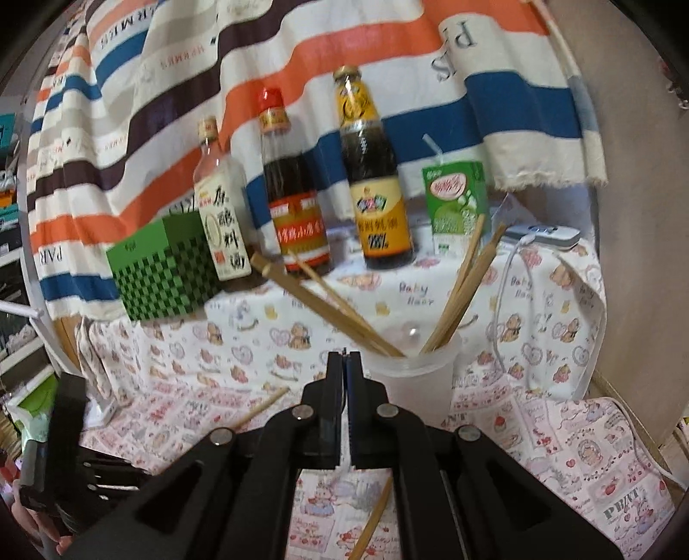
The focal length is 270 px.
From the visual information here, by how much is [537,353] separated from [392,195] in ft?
0.843

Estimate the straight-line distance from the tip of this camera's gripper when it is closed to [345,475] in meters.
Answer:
0.153

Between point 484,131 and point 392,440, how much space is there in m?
0.262

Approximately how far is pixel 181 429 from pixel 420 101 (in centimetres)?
53.6

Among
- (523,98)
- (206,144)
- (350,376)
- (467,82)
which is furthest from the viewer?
(206,144)

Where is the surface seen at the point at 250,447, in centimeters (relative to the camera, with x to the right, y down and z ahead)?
(-2.7, 4.6, 6.5)

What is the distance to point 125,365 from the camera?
43.1 cm

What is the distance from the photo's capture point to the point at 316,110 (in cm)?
26.6

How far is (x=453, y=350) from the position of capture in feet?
0.678

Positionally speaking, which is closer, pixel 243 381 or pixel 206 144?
pixel 206 144

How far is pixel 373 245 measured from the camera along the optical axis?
28.4 centimetres

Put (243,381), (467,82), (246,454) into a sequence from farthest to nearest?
(243,381) → (467,82) → (246,454)

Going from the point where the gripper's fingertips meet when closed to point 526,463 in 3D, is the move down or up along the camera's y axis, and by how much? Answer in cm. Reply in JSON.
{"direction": "down", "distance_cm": 11.3}

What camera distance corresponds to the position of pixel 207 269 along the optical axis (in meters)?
0.344

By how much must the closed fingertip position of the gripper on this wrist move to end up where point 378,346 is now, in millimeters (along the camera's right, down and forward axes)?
(29, 12, 93)

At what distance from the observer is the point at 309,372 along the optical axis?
0.335m

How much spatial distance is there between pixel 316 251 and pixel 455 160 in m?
0.208

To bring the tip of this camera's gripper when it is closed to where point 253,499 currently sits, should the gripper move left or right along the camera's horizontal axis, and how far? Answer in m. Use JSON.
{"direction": "left", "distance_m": 0.021}

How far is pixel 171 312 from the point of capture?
0.315m

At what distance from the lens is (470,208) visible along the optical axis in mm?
245

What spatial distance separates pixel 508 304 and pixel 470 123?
220mm

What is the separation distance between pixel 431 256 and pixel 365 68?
9.89 inches

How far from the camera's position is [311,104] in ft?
0.875

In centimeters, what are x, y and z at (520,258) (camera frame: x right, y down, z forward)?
(19.7, -3.6, 24.3)

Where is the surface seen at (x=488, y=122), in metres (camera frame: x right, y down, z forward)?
(0.135, -0.157, 0.180)

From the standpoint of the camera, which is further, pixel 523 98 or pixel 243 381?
pixel 243 381
